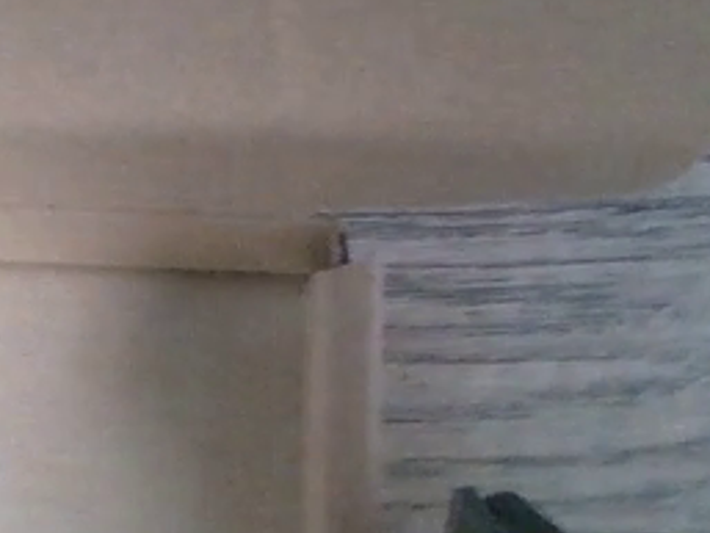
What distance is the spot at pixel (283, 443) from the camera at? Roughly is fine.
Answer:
I'd say 13 cm.
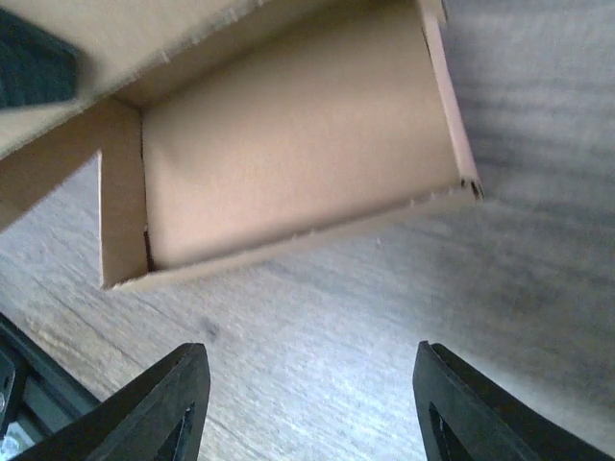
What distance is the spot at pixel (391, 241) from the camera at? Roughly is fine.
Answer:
I'd say 18 cm.
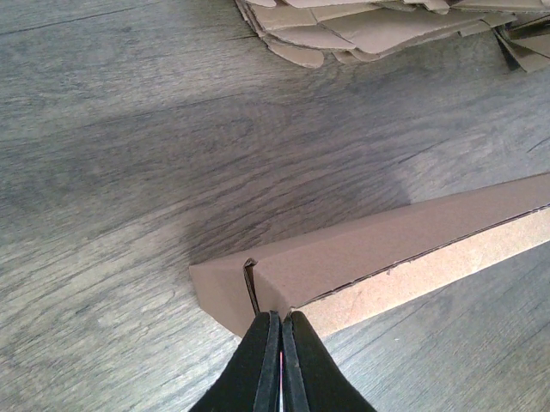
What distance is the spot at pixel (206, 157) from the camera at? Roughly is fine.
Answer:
I'd say 24 cm.
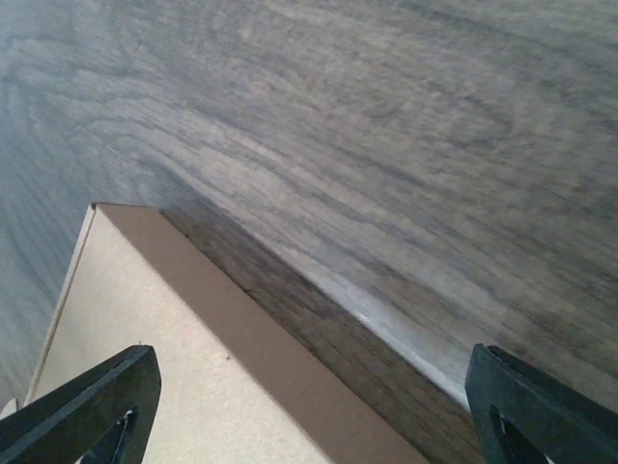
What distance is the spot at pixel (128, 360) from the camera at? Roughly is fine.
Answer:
I'd say 8 cm.
